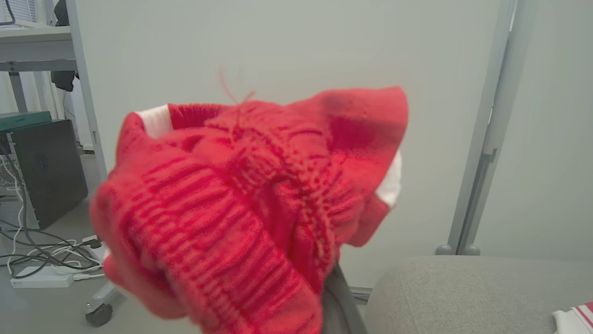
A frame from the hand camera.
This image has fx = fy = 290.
Operator: Distance from camera: which is greater, point x=57, y=192 or point x=209, y=46?
Robot: Point x=57, y=192
Operator: Give the 3D distance separating point x=57, y=192 and point x=559, y=273.
Robot: Around 179.2 cm
Operator: quick q: point x=477, y=246 farther from cam than point x=559, y=273?
Robot: Yes
Operator: Checking: how far is point x=486, y=88 from my camera right now?
Robot: Around 63.4 cm
